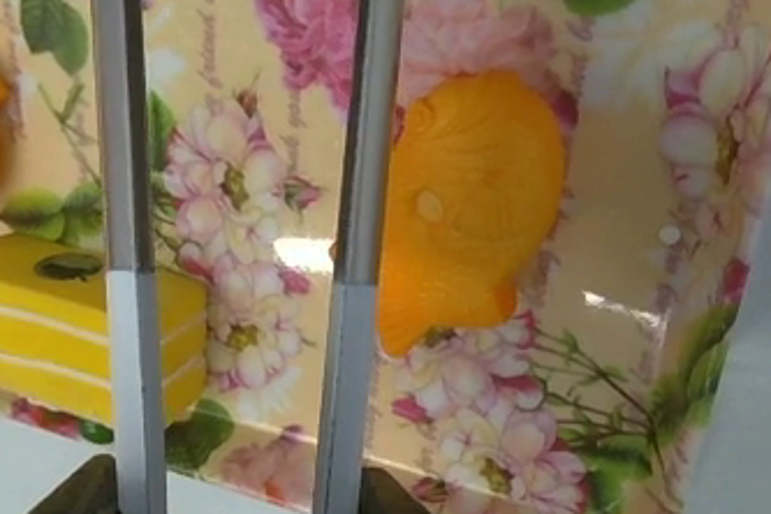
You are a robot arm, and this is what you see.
Input: If the gripper is at the image centre, which way, left or right, must it move in the image to get away from the floral tray at (x=538, y=485)?
a. left
b. right
Output: a
Input: If someone blew on the yellow cake slice at (x=40, y=327) from the side facing away from the middle of the photo, which way would it drift in the image, right or left?
a. right
b. left
Output: a
Input: Viewed upside down, would the yellow cake slice at (x=40, y=327) look lower in the photo than the orange fish-shaped cake at (x=468, y=207)?
a. no
b. yes
Output: a
